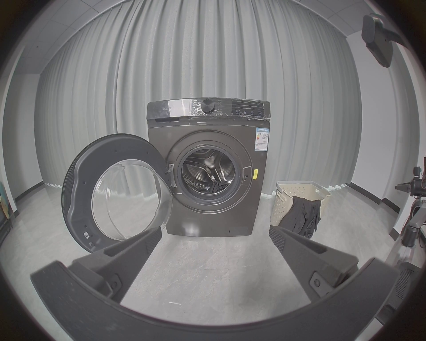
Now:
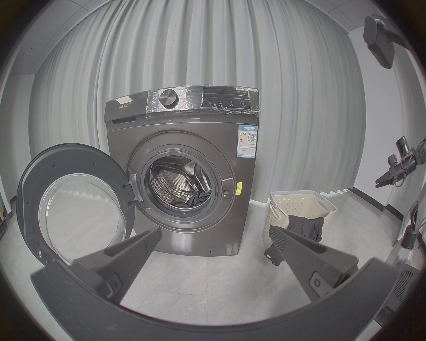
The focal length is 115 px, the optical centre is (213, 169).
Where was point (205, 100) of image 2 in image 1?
[234, 110]
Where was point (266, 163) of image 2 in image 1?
[271, 159]
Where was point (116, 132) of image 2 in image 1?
[157, 129]
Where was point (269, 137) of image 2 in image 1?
[274, 137]
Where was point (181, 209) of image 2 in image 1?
[206, 194]
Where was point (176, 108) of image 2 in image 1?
[213, 114]
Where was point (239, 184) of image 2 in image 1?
[256, 170]
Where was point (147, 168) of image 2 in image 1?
[185, 159]
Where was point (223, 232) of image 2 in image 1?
[242, 211]
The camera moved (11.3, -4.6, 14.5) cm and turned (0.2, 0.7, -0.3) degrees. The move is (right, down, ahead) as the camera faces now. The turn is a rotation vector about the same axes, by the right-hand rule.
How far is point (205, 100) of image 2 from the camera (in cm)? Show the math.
Same point in image 1: (234, 110)
Lens distortion: too large to triangulate
Estimated depth ≈ 33.1 cm
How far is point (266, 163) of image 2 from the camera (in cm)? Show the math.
Same point in image 1: (271, 159)
Lens distortion: small
Corrected for the turn = (271, 159) rotated by (-0.2, -0.7, 0.3) degrees = (269, 160)
Disparity in x = 269 - 266 = 3 px, too small to triangulate
Estimated depth ≈ 100.8 cm
